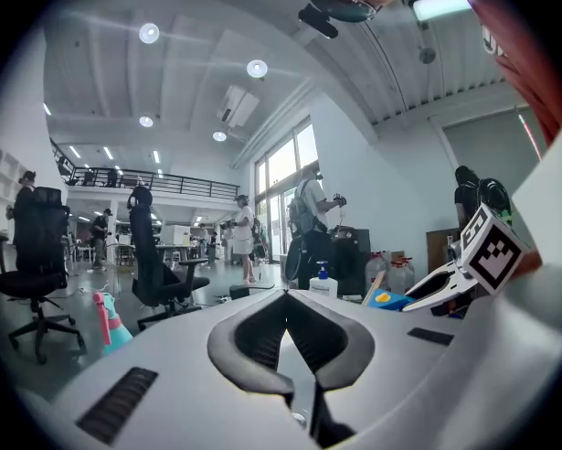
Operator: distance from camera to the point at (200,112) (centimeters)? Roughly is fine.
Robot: It's roughly 421 centimeters from the lens.
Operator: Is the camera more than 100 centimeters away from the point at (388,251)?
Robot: yes
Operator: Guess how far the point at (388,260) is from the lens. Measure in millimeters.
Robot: Close to 1795 millimeters.
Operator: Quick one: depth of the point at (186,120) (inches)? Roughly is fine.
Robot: Somewhere near 178 inches.
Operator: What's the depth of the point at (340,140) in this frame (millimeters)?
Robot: Approximately 2638 millimeters.
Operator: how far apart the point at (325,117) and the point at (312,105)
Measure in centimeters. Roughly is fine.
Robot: I get 85 centimeters.
